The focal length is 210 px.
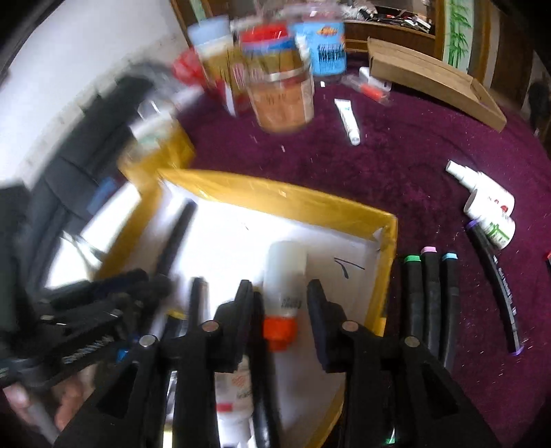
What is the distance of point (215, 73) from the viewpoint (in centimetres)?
23.1

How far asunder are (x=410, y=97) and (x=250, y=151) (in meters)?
0.303

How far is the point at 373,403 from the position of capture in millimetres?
39

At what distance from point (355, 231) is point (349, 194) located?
56 millimetres

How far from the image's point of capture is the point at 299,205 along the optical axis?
15.1 centimetres

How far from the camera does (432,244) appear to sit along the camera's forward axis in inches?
5.78

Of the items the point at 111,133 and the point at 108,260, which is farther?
the point at 111,133

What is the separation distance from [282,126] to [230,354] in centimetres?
24.5

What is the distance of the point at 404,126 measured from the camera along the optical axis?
222mm

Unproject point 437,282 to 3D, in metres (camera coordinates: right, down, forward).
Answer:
(0.118, 0.037, 0.120)

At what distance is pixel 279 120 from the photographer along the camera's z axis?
0.230 meters

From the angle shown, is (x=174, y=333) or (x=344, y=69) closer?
(x=174, y=333)

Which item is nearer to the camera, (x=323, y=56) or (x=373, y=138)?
(x=373, y=138)

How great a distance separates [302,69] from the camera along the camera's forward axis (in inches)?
7.24

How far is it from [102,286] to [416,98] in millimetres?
501

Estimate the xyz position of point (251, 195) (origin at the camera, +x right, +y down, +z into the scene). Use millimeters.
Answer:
(-20, -29, 166)

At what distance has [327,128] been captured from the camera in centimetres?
23.7

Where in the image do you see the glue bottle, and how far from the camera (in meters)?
[283, 286], 0.109 meters
